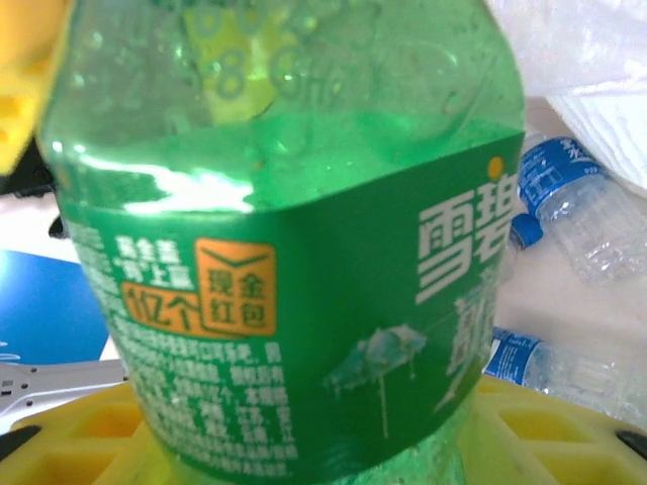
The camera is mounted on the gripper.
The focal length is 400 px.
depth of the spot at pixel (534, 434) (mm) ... 72
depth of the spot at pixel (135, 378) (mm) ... 58
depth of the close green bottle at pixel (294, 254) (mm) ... 46
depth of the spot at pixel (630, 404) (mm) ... 298
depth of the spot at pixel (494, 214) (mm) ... 60
